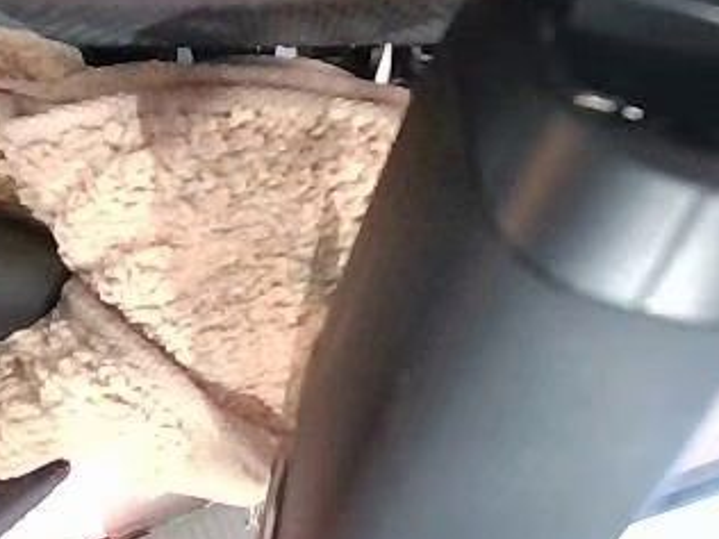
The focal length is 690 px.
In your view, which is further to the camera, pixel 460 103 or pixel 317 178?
pixel 317 178

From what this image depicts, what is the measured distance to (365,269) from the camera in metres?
0.071

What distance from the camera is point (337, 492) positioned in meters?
0.077

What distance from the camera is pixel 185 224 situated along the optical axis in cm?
9.5

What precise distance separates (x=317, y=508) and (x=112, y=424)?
0.042 meters

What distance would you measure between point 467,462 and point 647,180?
30 mm

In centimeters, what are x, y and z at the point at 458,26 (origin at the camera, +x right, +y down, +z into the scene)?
(0.9, -2.1, 6.0)

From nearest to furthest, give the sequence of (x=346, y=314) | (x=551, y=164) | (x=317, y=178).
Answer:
(x=551, y=164) < (x=346, y=314) < (x=317, y=178)

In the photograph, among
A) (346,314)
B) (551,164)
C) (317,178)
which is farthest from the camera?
(317,178)

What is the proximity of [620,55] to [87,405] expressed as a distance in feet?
0.283

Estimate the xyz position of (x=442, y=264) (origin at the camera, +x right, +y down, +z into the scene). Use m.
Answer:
(0.007, 0.000, 0.060)

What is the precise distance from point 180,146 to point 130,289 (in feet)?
0.073

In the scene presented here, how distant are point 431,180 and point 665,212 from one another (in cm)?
1.9

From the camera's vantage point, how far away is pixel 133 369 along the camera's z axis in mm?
101

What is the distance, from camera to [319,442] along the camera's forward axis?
3.11 inches

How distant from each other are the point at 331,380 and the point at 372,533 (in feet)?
0.052

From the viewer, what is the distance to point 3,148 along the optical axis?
8.7cm

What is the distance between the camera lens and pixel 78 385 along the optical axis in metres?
0.101

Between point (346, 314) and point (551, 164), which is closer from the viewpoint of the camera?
point (551, 164)

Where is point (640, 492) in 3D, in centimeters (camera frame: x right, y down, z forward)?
(2.5, 2.0, 6.7)

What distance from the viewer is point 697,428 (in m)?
0.065

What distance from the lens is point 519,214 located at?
0.053 metres

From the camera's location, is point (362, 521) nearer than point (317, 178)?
Yes
